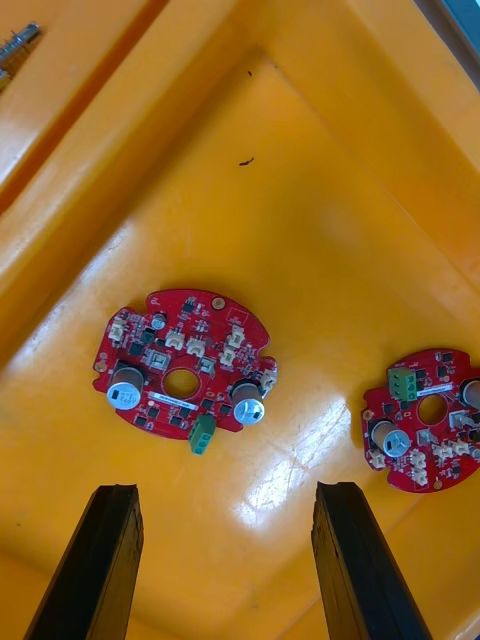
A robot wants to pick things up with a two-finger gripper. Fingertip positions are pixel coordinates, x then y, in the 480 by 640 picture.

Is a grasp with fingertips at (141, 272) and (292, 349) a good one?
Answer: Yes

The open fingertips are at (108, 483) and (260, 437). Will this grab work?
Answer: No

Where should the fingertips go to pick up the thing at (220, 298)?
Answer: [[91, 389], [246, 428]]

